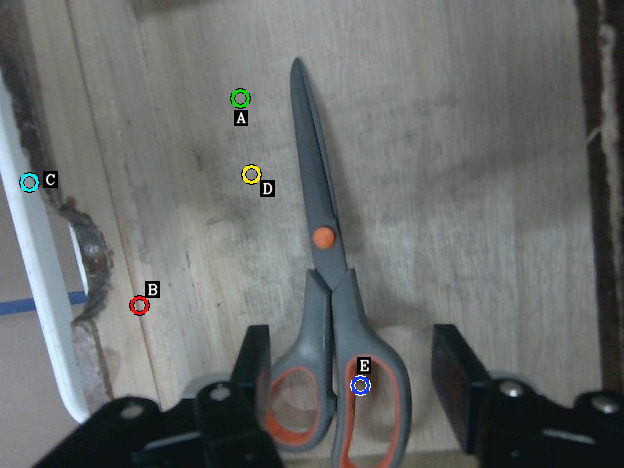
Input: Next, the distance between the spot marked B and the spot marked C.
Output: 2.9 inches
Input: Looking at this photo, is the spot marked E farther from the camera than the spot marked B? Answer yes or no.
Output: yes
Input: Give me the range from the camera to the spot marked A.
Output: 8.1 inches
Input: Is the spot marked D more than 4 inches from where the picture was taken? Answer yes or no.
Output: yes
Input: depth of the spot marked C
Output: 7.9 inches
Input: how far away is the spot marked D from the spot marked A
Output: 1.3 inches
